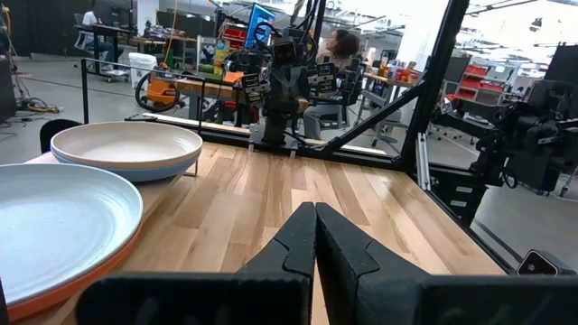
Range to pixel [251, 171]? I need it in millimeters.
626mm
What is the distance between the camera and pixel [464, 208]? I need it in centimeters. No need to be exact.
82cm
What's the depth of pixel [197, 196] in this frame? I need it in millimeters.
490mm
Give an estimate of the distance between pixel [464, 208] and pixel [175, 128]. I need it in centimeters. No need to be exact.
78cm
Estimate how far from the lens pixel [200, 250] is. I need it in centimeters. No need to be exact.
37cm
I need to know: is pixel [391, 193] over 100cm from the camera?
no
